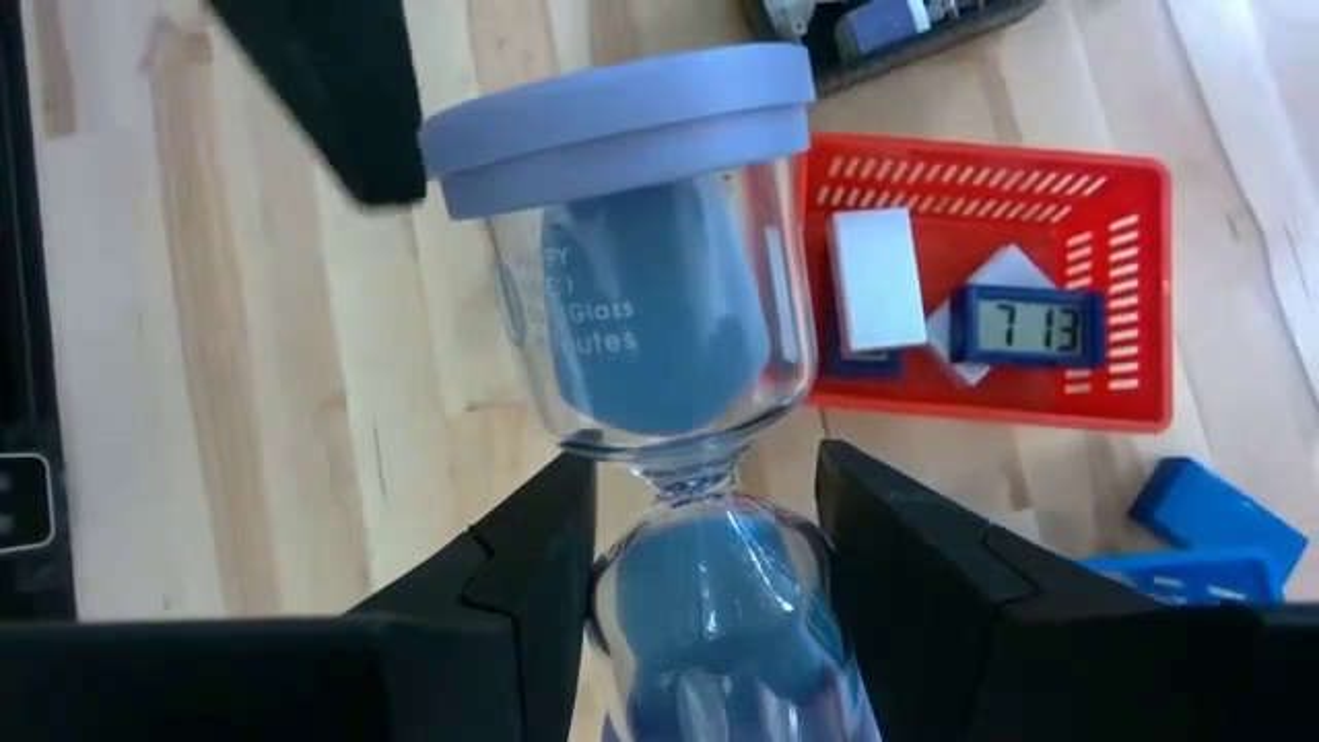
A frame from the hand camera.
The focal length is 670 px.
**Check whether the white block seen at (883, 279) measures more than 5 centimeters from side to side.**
no

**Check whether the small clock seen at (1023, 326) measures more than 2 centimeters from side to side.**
yes

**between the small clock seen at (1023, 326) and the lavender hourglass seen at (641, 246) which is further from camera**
the small clock

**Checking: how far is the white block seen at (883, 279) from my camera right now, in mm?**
~292 millimeters

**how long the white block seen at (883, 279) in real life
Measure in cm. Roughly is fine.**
~6 centimeters

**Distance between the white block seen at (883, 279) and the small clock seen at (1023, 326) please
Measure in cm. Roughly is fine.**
~6 centimeters

